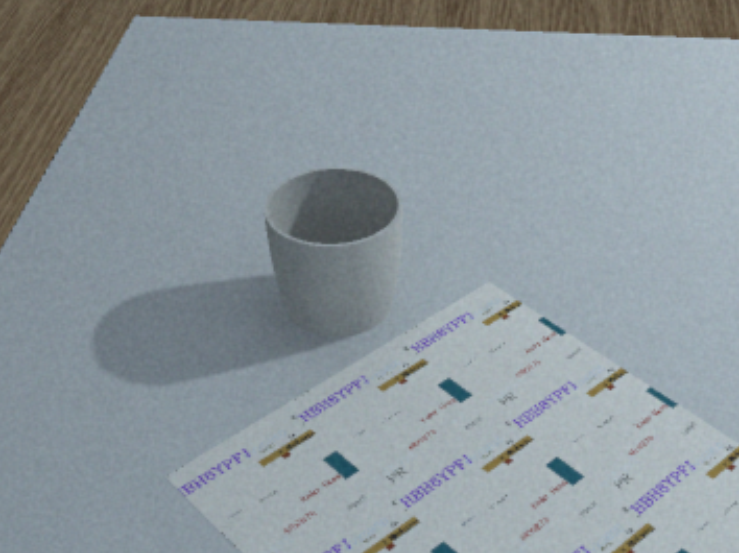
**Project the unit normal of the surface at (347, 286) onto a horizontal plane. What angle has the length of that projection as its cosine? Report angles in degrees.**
4°

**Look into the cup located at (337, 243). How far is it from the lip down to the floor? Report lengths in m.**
0.055 meters

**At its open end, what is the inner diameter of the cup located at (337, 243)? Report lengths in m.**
0.065 meters

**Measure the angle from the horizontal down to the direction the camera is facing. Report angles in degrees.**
38°

